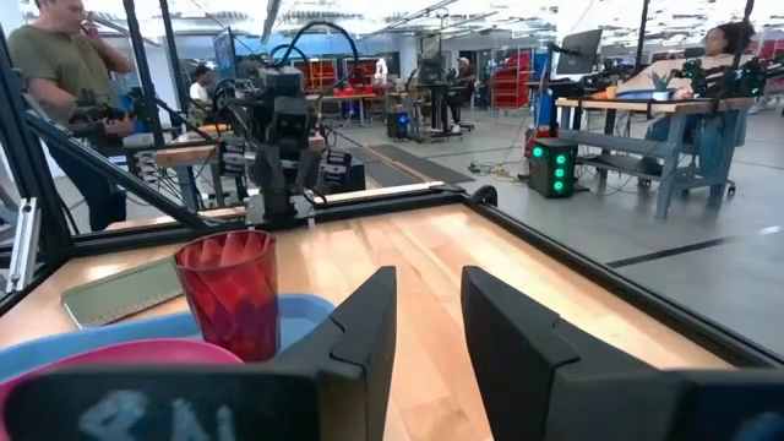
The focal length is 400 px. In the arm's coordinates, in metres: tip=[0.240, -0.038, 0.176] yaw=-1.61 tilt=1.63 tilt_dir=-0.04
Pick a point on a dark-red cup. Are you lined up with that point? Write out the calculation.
Dark-red cup: at (218, 255)
Spot straight below the gripper: below the picture
Gap right in the picture ≈ -0.181 m
Gap up in the picture ≈ 0.251 m
Picture right, in the arm's axes = (cos(yaw), sin(yaw)) = (cos(-1.61), sin(-1.61)) = (-0.039, -0.999)
Picture up, in the arm's axes = (-sin(yaw), cos(yaw)) = (0.999, -0.039)
Move = gap right · picture right + gap up · picture up = -0.181 · (-0.039, -0.999) + 0.251 · (0.999, -0.039) = (0.258, 0.171) m
Target = tip + move = (0.240, -0.038) + (0.258, 0.171) = (0.498, 0.133) m
Distance to move = √(0.258² + 0.171²) = 0.310 m
Lined up (within 0.02 m)? 0.310 ≥ 0.02, so no
